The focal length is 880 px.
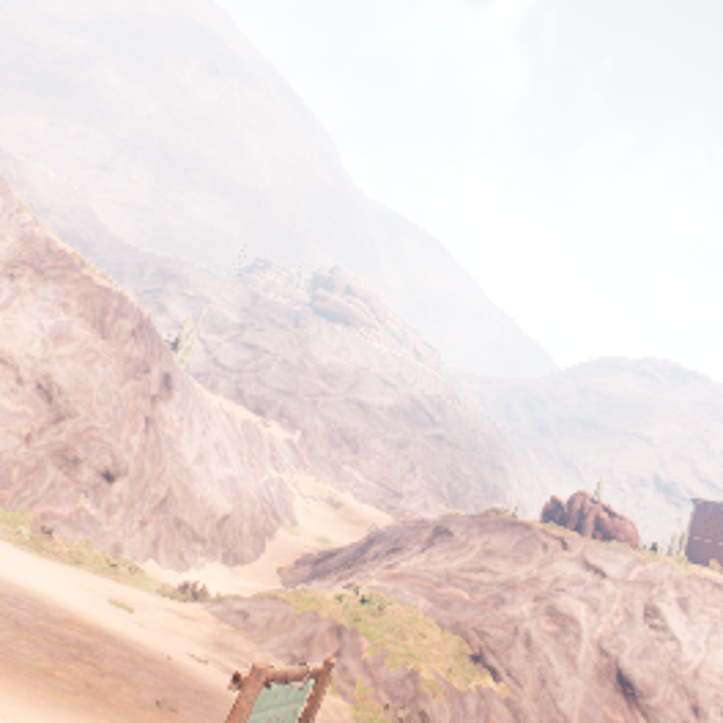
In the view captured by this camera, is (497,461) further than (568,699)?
Yes

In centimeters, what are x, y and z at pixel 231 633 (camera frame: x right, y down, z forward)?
(-351, 744, 2720)

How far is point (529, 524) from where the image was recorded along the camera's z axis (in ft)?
126

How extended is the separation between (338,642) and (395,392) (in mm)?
45555

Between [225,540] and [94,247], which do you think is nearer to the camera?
[225,540]

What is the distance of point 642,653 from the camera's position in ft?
98.9

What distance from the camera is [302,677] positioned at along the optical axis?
1030 centimetres

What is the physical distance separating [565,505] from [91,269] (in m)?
24.7

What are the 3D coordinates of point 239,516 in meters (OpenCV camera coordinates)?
(-5.25, 6.57, 42.18)

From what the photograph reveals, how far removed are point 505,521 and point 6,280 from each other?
918 inches

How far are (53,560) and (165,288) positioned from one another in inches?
1940

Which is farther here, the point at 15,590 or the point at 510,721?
the point at 510,721

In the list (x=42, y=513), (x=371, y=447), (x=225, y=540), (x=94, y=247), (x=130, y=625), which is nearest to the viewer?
(x=130, y=625)

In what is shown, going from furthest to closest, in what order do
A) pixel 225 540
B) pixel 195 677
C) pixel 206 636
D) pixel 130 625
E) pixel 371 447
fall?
pixel 371 447, pixel 225 540, pixel 206 636, pixel 130 625, pixel 195 677

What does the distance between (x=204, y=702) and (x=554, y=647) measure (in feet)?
47.9

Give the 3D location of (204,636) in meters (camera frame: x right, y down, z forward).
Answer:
(-4.16, 7.28, 26.43)

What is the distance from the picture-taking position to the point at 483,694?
27133 mm

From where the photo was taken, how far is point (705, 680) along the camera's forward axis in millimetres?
29363

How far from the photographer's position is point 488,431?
75.3m

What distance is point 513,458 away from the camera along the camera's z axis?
76518 millimetres

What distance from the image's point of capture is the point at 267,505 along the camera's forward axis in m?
47.5

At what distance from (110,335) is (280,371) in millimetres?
31723

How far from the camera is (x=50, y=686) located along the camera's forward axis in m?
15.3
